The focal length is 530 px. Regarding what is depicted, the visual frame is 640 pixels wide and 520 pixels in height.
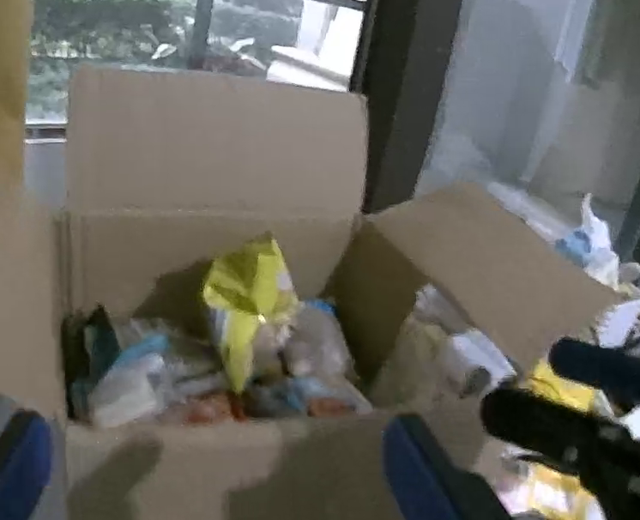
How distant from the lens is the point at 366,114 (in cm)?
47.4

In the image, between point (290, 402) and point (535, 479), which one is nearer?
point (290, 402)

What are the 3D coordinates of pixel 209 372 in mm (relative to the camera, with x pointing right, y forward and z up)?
(-75, 350, -78)

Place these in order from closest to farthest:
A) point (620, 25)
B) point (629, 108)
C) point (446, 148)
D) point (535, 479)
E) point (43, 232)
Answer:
point (43, 232)
point (535, 479)
point (446, 148)
point (620, 25)
point (629, 108)

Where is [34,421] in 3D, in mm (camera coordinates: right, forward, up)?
(-59, 95, -34)

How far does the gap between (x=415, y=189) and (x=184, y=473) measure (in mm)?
406

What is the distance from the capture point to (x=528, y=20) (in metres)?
0.59

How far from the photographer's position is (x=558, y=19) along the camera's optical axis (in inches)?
24.45

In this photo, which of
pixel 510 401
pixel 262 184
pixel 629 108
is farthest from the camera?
pixel 629 108

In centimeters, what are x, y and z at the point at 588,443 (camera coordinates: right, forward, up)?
(8.3, 13.6, -5.2)

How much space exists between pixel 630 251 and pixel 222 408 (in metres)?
1.05

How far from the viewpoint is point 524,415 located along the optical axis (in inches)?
6.15

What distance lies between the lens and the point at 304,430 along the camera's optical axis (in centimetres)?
23.1

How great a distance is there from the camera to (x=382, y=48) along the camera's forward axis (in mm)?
475

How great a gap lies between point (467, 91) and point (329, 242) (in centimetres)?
28.4

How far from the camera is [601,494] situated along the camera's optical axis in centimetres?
11.9

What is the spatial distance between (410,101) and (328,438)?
13.69 inches

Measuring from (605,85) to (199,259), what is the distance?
749 mm

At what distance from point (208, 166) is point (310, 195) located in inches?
3.79

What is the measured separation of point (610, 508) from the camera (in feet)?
0.37

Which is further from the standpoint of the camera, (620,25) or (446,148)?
(620,25)

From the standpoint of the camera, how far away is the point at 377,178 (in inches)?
19.93

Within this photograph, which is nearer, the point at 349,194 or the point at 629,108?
the point at 349,194
